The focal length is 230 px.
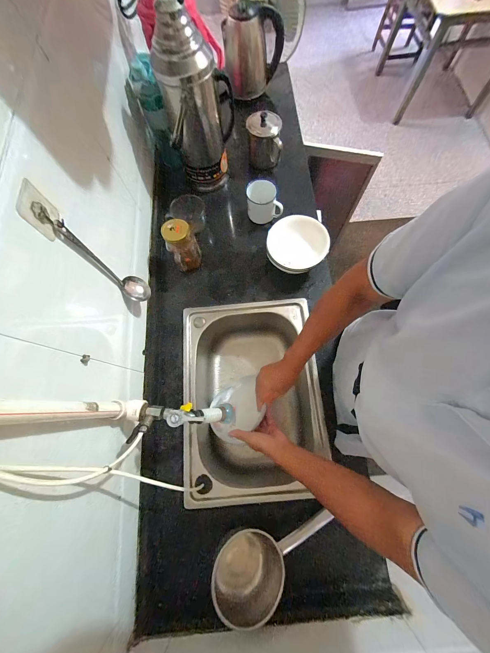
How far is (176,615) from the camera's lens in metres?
0.423

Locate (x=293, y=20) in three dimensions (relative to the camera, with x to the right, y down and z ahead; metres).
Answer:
(0.229, -1.393, 1.150)

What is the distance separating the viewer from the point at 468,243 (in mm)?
203

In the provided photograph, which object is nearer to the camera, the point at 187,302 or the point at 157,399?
the point at 157,399

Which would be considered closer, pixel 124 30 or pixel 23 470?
pixel 23 470

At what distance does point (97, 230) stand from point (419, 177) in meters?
1.974

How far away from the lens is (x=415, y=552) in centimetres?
24.5

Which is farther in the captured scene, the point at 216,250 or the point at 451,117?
the point at 451,117

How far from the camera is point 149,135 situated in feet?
2.538

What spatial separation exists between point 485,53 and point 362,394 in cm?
222.5

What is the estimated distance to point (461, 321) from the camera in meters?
0.203

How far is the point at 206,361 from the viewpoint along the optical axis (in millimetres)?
790

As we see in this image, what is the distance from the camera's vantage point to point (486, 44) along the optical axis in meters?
1.324

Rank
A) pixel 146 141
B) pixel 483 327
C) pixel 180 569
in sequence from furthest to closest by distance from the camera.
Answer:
pixel 146 141
pixel 180 569
pixel 483 327

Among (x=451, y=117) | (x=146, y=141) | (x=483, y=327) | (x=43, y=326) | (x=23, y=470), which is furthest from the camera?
(x=451, y=117)

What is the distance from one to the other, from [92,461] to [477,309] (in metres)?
0.566

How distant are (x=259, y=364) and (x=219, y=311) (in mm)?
243

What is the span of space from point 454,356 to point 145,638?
690 mm

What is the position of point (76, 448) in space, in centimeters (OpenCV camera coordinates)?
(-27.9, 20.5, 38.8)

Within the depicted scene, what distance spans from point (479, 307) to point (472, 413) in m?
0.089

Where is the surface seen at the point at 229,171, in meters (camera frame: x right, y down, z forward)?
(-0.047, -0.490, 0.786)

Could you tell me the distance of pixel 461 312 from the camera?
8.03 inches

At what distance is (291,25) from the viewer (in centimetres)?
117.1
